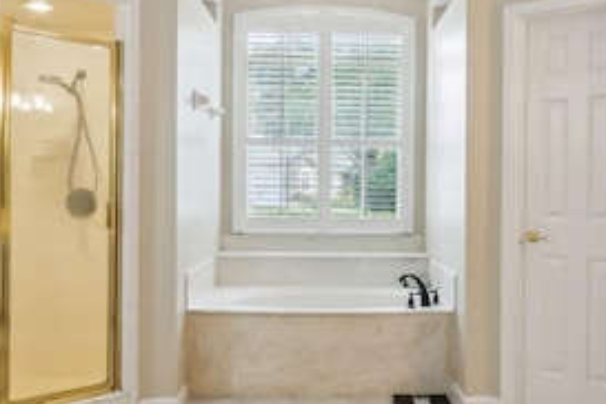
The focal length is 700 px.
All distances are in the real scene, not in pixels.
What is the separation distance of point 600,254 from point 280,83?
2.93 metres

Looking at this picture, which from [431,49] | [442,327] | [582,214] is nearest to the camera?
[582,214]

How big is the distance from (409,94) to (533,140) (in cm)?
196

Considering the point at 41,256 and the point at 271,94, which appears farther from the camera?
the point at 271,94

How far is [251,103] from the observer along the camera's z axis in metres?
5.41

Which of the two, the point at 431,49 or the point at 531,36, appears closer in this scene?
the point at 531,36

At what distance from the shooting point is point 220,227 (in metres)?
5.37

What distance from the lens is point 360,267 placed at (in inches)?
199

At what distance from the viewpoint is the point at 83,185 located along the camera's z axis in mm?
3547

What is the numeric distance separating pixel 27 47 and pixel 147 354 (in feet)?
5.17

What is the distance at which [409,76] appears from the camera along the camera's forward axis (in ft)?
17.4

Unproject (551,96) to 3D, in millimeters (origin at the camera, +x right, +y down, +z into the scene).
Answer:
(1252, -529, 3406)

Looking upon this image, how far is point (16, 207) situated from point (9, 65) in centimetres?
63

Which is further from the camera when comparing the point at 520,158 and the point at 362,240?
the point at 362,240

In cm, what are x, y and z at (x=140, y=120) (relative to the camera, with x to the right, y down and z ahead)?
(-80, -41, 361)

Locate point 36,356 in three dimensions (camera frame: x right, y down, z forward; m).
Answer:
(-1.22, 0.71, 3.38)

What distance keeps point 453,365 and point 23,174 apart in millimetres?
2418

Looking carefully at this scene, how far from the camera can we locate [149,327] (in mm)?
3651

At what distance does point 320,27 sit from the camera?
17.5ft

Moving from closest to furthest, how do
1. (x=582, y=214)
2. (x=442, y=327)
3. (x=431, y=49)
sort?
(x=582, y=214)
(x=442, y=327)
(x=431, y=49)

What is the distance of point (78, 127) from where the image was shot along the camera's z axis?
3.53 meters

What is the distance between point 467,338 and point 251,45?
2.89 m

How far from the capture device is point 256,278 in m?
5.08
